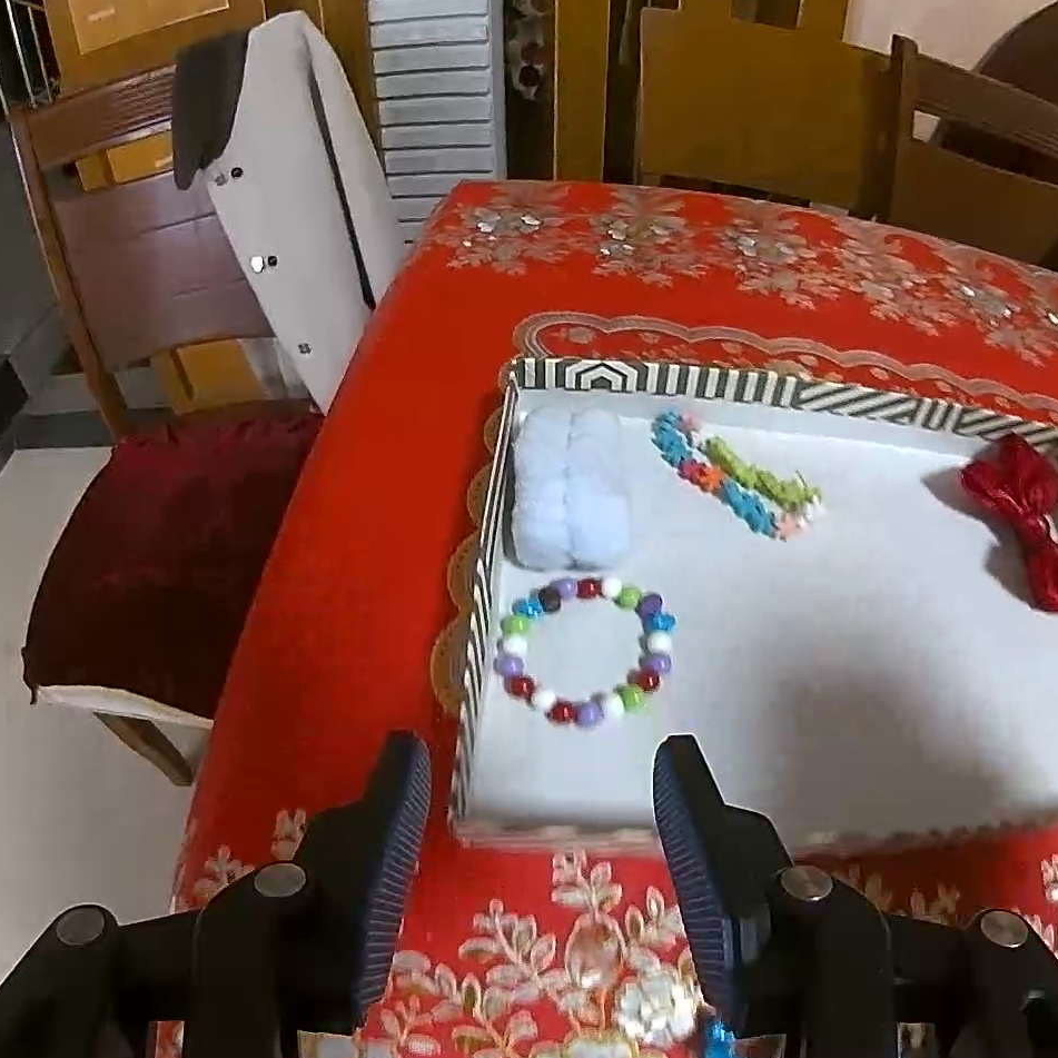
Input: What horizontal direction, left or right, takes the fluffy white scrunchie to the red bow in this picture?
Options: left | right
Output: right
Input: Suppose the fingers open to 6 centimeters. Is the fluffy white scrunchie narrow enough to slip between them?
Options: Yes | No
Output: Yes
